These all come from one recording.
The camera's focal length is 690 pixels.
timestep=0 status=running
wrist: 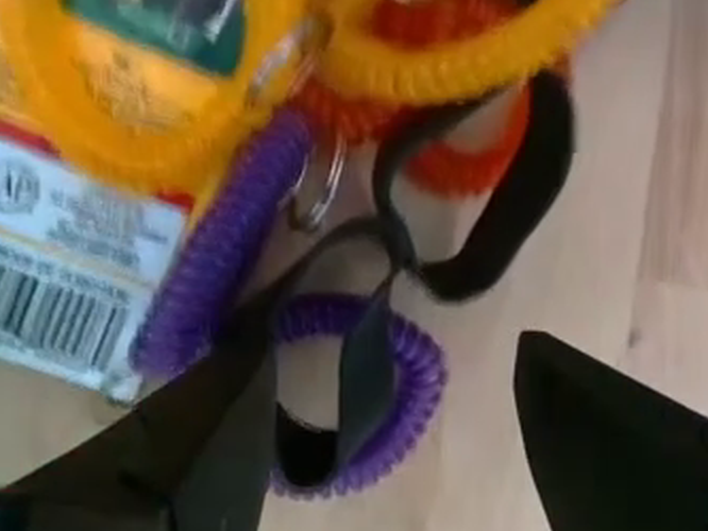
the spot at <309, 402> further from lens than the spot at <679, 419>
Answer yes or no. Yes
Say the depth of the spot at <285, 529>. Roughly 167 mm
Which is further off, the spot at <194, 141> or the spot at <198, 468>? The spot at <194, 141>
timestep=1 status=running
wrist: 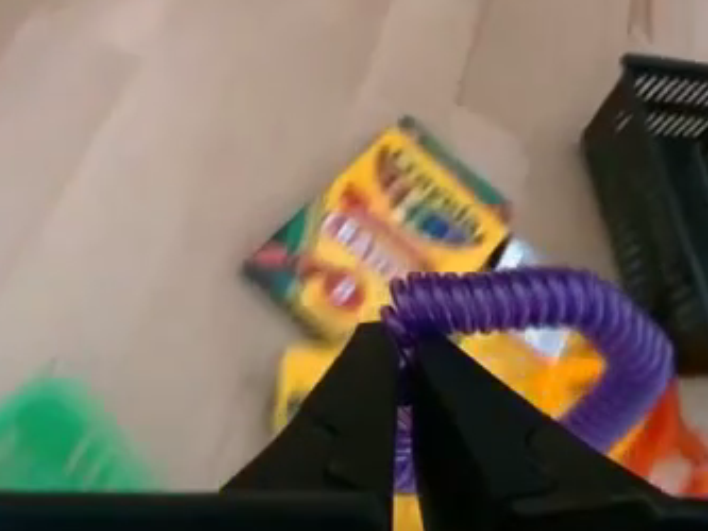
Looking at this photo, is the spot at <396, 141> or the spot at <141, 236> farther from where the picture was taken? The spot at <396, 141>
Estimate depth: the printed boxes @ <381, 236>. Roughly 305 mm
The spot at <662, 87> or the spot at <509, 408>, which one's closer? The spot at <509, 408>
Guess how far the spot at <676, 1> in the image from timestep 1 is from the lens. Roughly 499 mm
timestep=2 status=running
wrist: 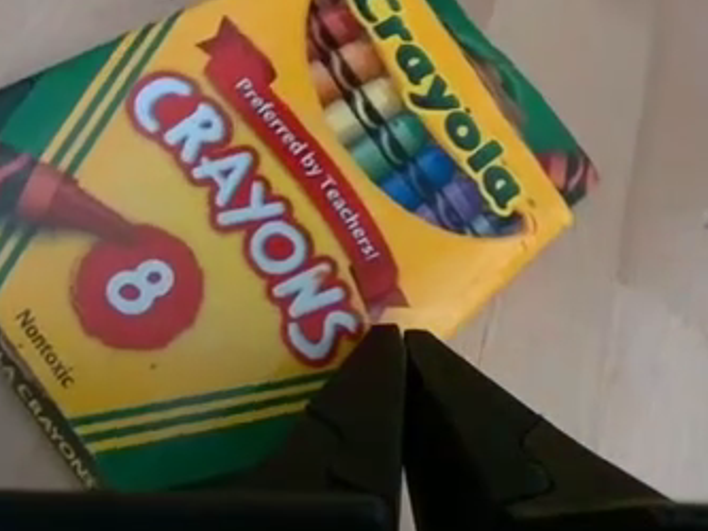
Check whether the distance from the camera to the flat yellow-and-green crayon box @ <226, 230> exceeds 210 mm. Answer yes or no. No
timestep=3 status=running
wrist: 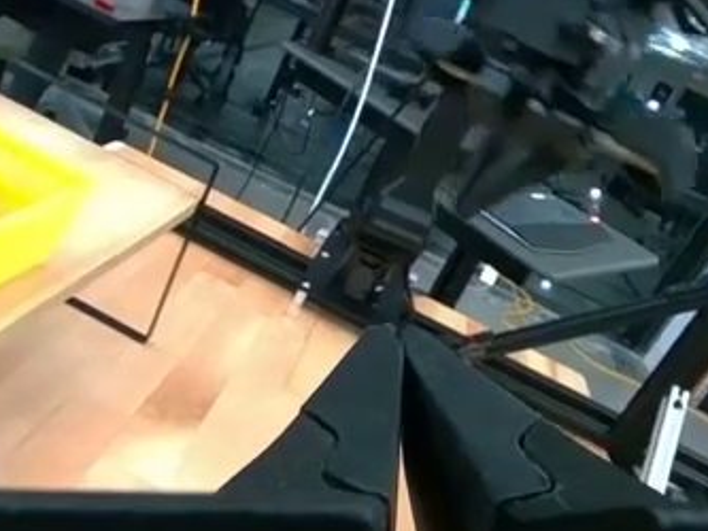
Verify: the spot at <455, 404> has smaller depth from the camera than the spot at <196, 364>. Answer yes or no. Yes
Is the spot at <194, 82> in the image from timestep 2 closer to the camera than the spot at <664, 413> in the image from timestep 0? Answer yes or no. No
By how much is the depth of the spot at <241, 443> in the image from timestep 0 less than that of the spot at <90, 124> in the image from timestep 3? 2469 mm
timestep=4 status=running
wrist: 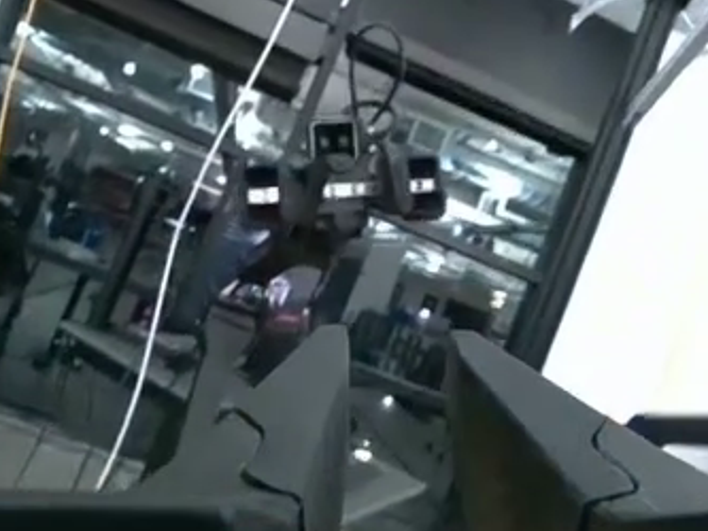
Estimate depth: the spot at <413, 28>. Roughly 3379 mm
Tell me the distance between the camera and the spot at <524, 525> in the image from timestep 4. Roughly 75 mm
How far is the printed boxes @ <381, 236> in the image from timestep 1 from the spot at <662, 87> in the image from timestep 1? Roughly 190 mm
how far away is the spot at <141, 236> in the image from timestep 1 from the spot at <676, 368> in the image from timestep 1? Roughly 255 mm
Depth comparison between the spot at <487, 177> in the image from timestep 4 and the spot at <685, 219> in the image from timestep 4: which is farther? The spot at <487, 177> in the image from timestep 4
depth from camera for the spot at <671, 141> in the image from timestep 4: Roughly 3145 mm
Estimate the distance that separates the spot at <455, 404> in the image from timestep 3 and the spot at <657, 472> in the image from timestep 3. Roughly 765 mm
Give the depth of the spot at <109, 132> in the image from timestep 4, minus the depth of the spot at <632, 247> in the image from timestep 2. 3041 mm
